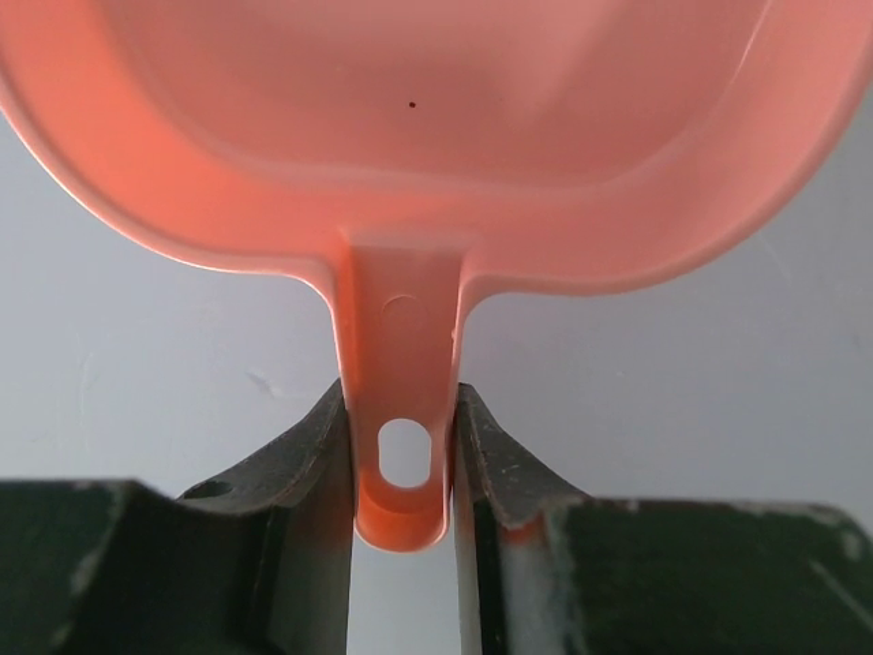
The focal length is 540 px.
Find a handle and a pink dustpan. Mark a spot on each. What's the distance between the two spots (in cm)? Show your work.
Handle: pixel (396, 313), depth ≈ 10.8 cm
Pink dustpan: pixel (419, 160), depth ≈ 11.5 cm
Gap in the image plane ≈ 3.4 cm
Depth gap = 11.5 - 10.8 = 0.7 cm
Distance = sqrt(gap in the image plane^2 + depth gap^2) = sqrt(3.4^2 + 0.7^2) = 3.5 cm
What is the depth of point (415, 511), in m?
0.130
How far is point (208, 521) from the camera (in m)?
0.043
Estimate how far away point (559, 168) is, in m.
0.113
